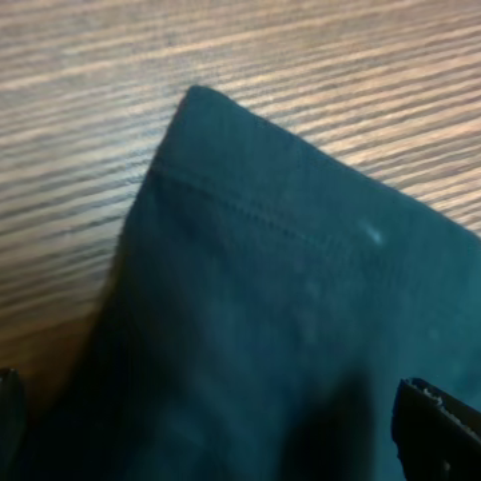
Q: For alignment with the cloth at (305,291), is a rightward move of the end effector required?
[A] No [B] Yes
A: [B]
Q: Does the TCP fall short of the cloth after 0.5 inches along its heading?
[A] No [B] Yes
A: [B]
